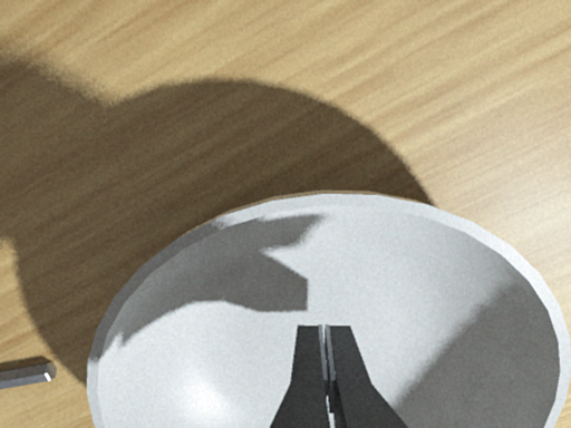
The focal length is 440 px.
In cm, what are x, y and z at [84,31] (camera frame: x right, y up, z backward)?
(-5.4, 4.9, -11.8)

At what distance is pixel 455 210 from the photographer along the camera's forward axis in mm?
143

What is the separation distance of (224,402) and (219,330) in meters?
0.03

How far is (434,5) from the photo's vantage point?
117mm

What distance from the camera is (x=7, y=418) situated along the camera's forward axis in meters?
0.18

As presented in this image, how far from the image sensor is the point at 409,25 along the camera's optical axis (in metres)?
0.12

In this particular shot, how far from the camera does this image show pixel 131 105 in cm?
12.7

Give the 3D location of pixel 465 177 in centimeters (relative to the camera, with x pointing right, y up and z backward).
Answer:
(5.6, 1.1, -13.8)

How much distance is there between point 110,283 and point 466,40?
135mm

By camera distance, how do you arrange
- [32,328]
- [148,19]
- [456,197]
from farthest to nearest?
1. [32,328]
2. [456,197]
3. [148,19]

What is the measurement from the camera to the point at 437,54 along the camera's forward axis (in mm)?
122

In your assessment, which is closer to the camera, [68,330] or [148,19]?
[148,19]

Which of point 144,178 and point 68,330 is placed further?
point 68,330

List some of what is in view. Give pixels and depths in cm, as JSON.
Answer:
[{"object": "bowl", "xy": [331, 265], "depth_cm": 14.6}]

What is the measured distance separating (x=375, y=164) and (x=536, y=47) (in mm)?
54

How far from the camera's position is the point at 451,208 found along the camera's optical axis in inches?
5.61

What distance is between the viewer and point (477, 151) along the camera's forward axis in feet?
0.44

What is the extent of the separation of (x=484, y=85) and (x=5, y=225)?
0.506 ft
